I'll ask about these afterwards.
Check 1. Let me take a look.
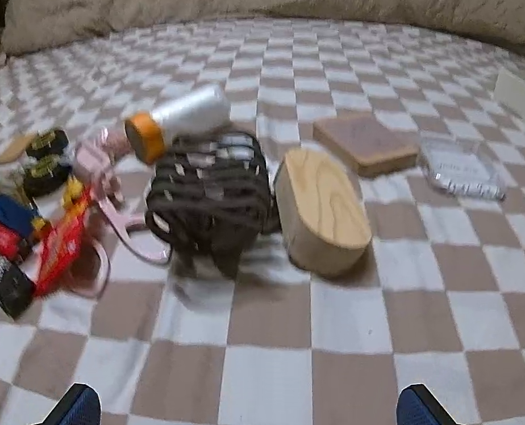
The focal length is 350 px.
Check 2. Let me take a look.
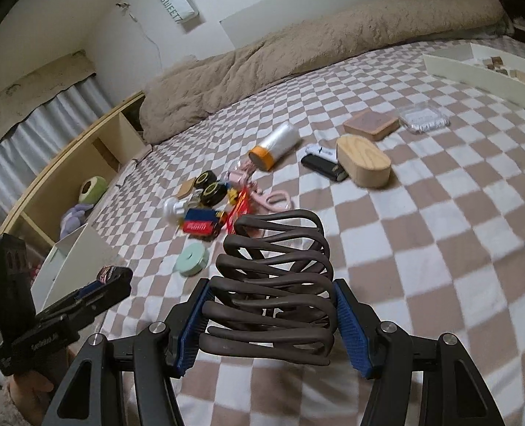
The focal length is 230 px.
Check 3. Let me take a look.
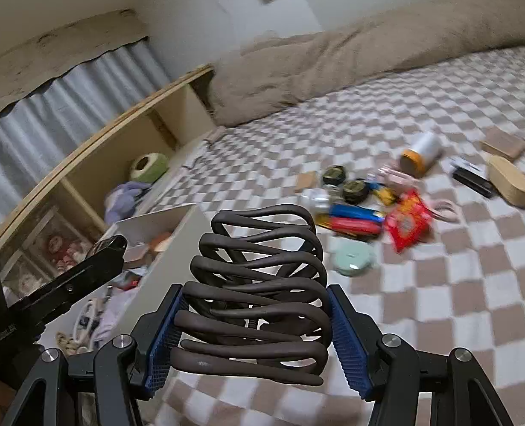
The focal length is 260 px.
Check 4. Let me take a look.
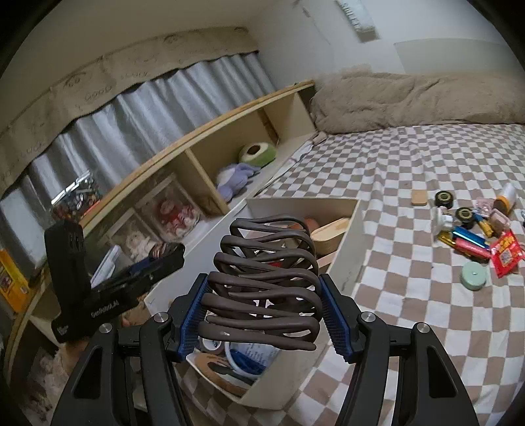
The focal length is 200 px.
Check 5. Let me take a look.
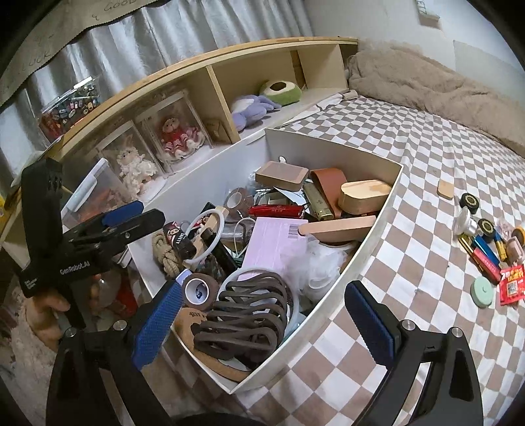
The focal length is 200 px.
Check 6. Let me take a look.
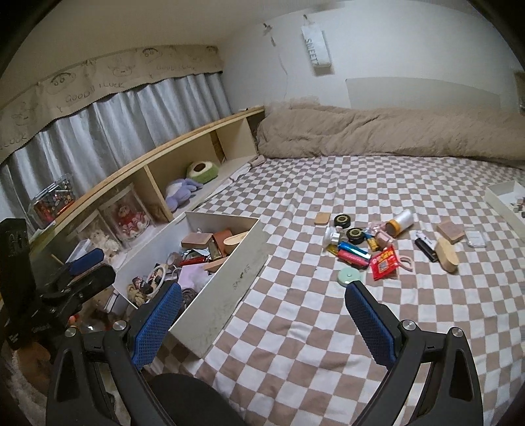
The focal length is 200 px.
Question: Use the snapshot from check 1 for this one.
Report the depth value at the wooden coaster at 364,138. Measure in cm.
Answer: roughly 27.6 cm

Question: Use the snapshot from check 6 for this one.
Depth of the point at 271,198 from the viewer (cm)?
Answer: roughly 75.6 cm

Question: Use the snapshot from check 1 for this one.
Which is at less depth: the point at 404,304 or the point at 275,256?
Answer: the point at 404,304

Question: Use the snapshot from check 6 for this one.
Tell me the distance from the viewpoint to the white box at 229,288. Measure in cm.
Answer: roughly 37.2 cm

